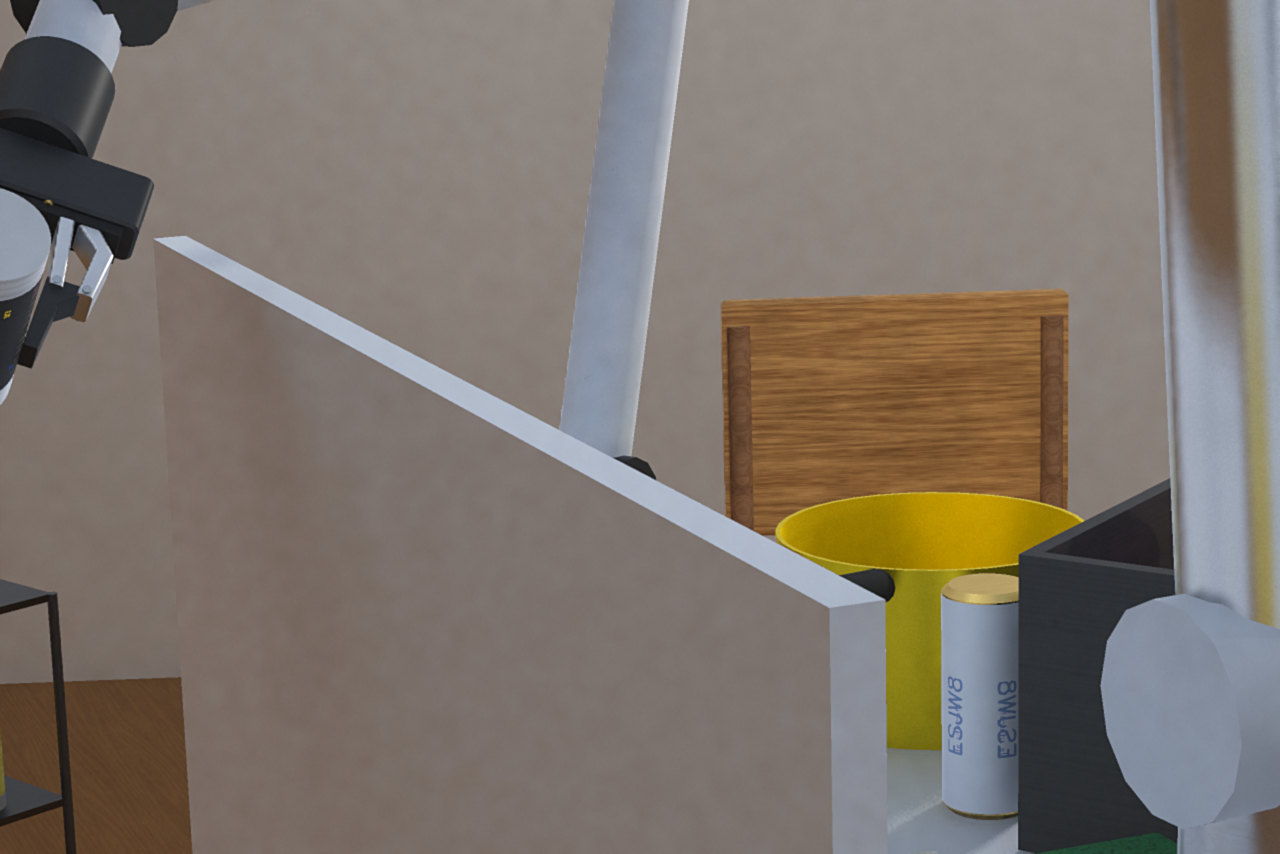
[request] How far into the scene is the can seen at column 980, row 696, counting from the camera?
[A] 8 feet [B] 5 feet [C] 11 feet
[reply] B
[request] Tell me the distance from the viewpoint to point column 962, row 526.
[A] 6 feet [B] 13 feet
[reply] A
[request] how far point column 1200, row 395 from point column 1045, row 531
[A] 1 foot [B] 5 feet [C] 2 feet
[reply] C
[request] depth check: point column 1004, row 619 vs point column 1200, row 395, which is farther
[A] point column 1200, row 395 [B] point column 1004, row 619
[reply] B
